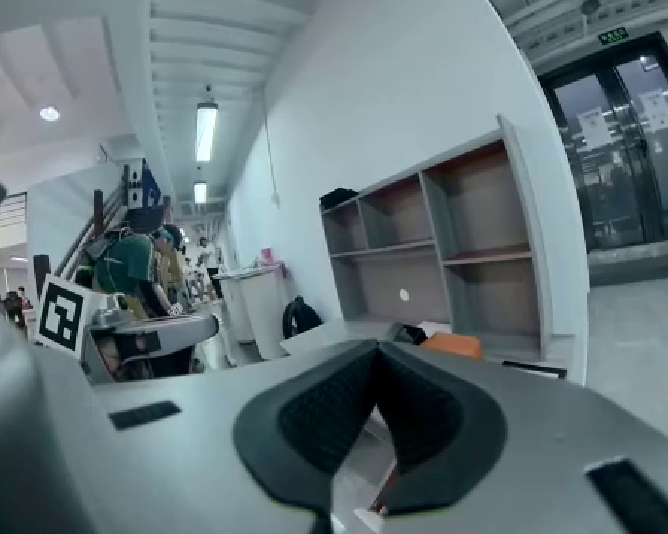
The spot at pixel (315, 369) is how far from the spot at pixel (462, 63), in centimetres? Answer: Just about 84.1 centimetres.
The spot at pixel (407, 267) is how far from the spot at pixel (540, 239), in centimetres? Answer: Just about 52.6 centimetres.
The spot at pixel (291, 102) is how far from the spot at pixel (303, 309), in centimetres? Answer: Just about 151.0 centimetres.
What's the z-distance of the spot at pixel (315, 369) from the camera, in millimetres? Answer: Estimated at 85 millimetres.
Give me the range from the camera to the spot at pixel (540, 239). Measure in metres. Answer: It's about 0.397 metres away.
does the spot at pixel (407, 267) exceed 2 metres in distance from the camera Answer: No.
